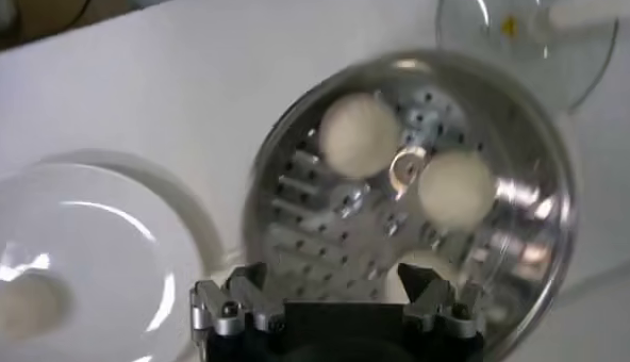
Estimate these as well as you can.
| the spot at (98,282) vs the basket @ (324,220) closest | basket @ (324,220) |
